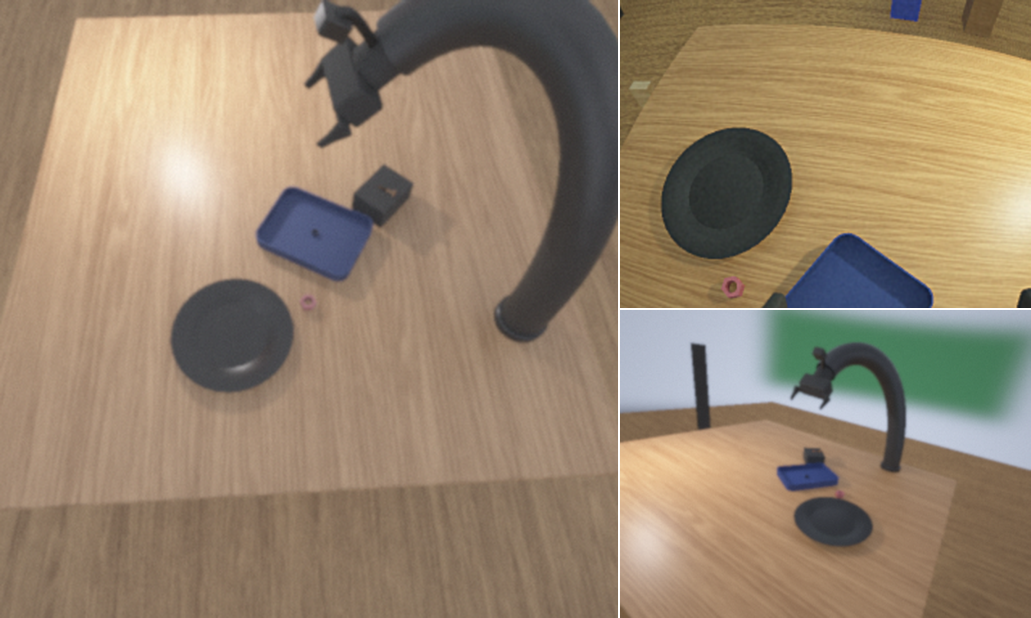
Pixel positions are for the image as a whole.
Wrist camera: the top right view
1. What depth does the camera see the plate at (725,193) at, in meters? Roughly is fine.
Somewhere near 0.45 m.
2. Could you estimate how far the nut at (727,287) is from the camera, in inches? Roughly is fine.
The camera is 15 in from the nut at (727,287).
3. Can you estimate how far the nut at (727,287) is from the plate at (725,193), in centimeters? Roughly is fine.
Approximately 14 cm.
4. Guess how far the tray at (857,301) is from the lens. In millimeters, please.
The tray at (857,301) sits about 353 mm away.
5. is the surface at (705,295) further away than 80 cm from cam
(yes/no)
no
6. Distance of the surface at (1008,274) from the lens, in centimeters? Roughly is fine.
35 cm or so.
